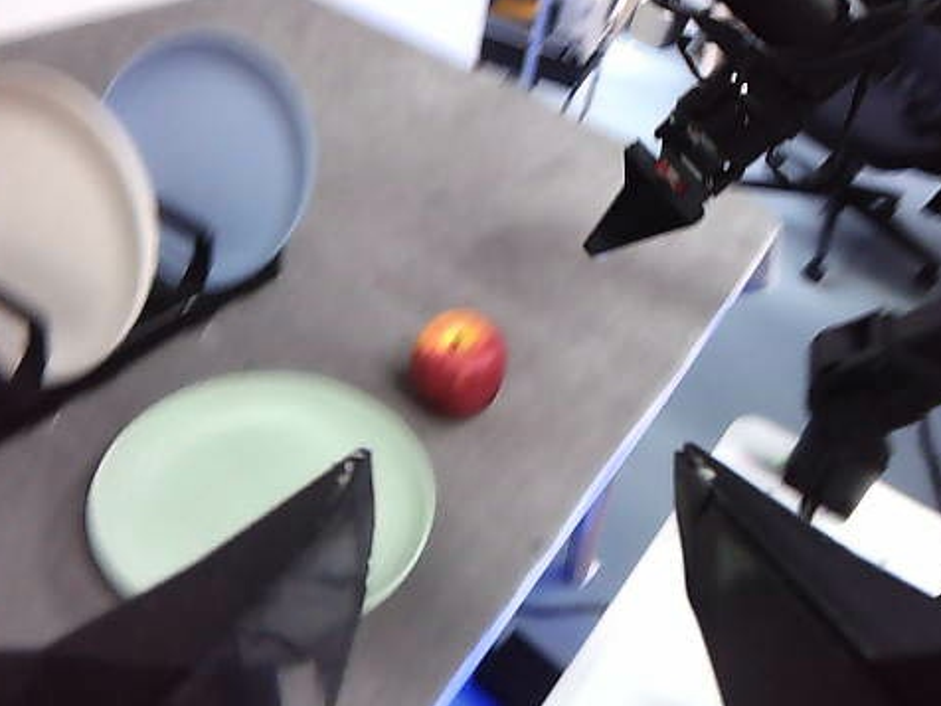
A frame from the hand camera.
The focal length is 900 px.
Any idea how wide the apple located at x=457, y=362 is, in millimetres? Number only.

72

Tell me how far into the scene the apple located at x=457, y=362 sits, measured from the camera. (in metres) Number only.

0.645

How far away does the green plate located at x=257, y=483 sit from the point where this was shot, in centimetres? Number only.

58.1

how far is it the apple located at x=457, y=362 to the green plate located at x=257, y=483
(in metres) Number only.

0.157

